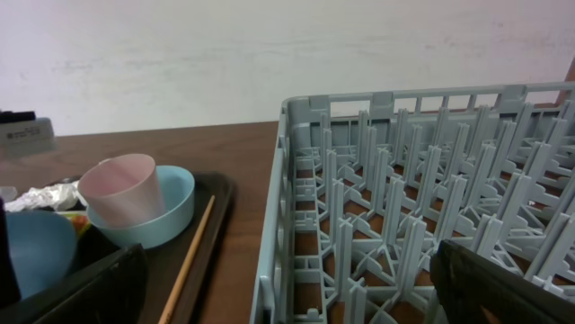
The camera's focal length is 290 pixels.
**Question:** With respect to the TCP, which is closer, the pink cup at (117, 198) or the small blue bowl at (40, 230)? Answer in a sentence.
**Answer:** Of the small blue bowl at (40, 230) and the pink cup at (117, 198), the fingertips are closer to the pink cup.

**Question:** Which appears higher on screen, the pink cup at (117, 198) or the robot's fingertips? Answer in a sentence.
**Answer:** The pink cup at (117, 198) is higher in the picture.

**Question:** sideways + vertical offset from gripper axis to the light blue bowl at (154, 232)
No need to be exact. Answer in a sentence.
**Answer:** The sideways and vertical offset from the gripper's axis to the light blue bowl at (154, 232) is 139 millimeters to the left and 126 millimeters down.

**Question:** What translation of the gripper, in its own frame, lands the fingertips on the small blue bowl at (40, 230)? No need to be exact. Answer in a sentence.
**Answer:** In the end effector's frame, the offset from the fingertips to the small blue bowl at (40, 230) is 269 millimeters to the left, 130 millimeters down and 182 millimeters forward.

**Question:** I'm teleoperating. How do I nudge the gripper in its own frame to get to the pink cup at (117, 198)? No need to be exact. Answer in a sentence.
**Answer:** The TCP reaches the pink cup at (117, 198) after a tool-frame translation of 160 millimeters to the left, 76 millimeters down and 163 millimeters forward.

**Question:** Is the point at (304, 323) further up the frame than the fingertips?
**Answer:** No.

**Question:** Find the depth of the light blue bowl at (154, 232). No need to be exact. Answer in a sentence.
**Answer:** The depth of the light blue bowl at (154, 232) is 308 millimeters.

